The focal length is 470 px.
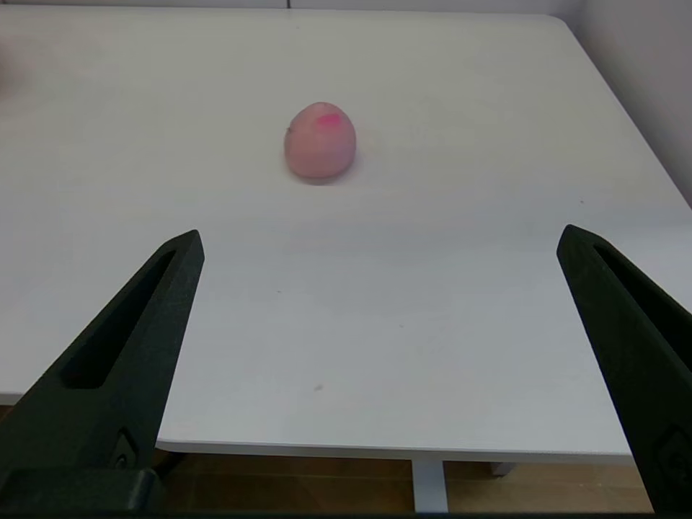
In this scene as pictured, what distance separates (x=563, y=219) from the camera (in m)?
0.43

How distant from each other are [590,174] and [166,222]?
1.341 feet

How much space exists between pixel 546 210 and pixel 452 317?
0.16 metres

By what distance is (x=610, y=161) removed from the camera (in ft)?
1.63

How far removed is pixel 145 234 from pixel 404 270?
212mm

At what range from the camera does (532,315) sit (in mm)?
354

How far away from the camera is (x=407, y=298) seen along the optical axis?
35.3 cm

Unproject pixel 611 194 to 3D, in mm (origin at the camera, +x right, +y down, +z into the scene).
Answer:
(253, -61, 459)

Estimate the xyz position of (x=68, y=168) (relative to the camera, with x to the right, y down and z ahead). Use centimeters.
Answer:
(-26.6, -8.9, 41.6)

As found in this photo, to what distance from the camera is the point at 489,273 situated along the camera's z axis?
0.38 m

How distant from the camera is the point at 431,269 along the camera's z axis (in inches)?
14.71

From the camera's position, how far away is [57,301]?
31.9 cm

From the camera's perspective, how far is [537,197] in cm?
44.5

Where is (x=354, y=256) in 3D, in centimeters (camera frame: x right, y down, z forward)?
(0.6, -0.2, 37.3)

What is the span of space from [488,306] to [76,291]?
31.0cm

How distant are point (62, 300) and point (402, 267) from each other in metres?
0.26

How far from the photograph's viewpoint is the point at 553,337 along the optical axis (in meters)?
0.34

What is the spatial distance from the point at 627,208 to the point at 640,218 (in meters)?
0.01
